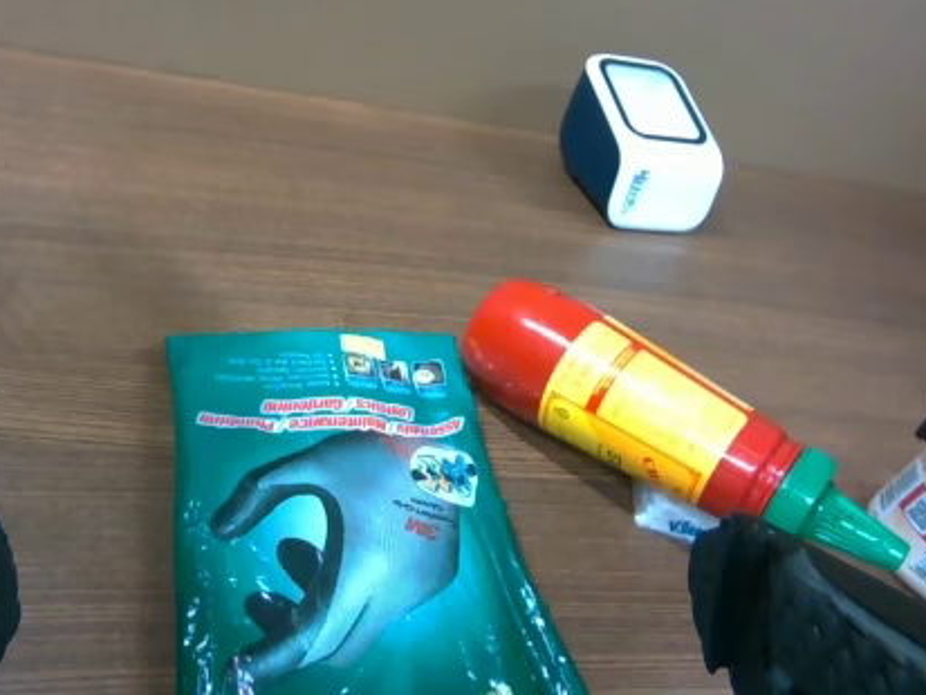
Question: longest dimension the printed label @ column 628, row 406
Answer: 7.2cm.

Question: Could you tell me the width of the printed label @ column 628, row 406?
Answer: 5.0cm.

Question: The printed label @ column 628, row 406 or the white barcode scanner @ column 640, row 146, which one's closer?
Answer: The printed label.

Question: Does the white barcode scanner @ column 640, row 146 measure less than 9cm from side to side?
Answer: Nope.

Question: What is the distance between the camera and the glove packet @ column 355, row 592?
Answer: 24.3cm.

